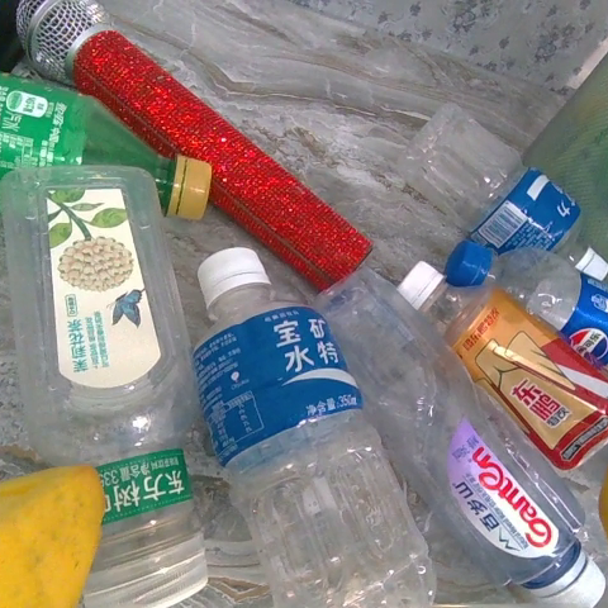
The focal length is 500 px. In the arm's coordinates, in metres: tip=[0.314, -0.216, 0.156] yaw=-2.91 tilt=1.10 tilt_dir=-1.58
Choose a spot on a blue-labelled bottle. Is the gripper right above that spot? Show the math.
Blue-labelled bottle: pixel (266, 393)
Spot straight below the gripper: (202, 571)
Gap right in the image ≈ 0.003 m
Gap up in the image ≈ 0.053 m
Image right, in the arm's axes = (cos(yaw), sin(yaw)) = (cos(-2.91), sin(-2.91)) = (-0.973, -0.230)
Image up, in the arm's axes = (-sin(yaw), cos(yaw)) = (0.230, -0.973)
Move = gap right × image right + gap up × image up = 0.003 × (-0.973, -0.230) + 0.053 × (0.230, -0.973) = (0.009, -0.052) m
Target = tip + move = (0.314, -0.216) + (0.009, -0.052) = (0.323, -0.268) m
Length of the move = √(0.009² + (-0.052)²) = 0.053 m
Lined up (within 0.02 m)? 0.053 ≥ 0.02, so no
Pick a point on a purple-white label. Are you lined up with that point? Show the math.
Purple-white label: pixel (500, 500)
Spot straight below the gripper: (202, 571)
Gap right in the image ≈ 0.110 m
Gap up in the image ≈ 0.026 m
Image right, in the arm's axes = (cos(yaw), sin(yaw)) = (cos(-2.91), sin(-2.91)) = (-0.973, -0.230)
Image up, in the arm's axes = (-sin(yaw), cos(yaw)) = (0.230, -0.973)
Move = gap right × image right + gap up × image up = 0.110 × (-0.973, -0.230) + 0.026 × (0.230, -0.973) = (-0.101, -0.051) m
Target = tip + move = (0.314, -0.216) + (-0.101, -0.051) = (0.213, -0.267) m
Length of the move = √((-0.101)² + (-0.051)²) = 0.113 m
Lined up (within 0.02 m)? 0.113 ≥ 0.02, so no
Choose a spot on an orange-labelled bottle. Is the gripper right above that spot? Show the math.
Orange-labelled bottle: pixel (538, 385)
Spot straight below the gripper: (202, 571)
Gap right in the image ≈ 0.141 m
Gap up in the image ≈ 0.083 m
Image right, in the arm's axes = (cos(yaw), sin(yaw)) = (cos(-2.91), sin(-2.91)) = (-0.973, -0.230)
Image up, in the arm's axes = (-sin(yaw), cos(yaw)) = (0.230, -0.973)
Move = gap right × image right + gap up × image up = 0.141 × (-0.973, -0.230) + 0.083 × (0.230, -0.973) = (-0.118, -0.113) m
Target = tip + move = (0.314, -0.216) + (-0.118, -0.113) = (0.196, -0.329) m
Length of the move = √((-0.118)² + (-0.113)²) = 0.163 m
Lined up (within 0.02 m)? 0.163 ≥ 0.02, so no
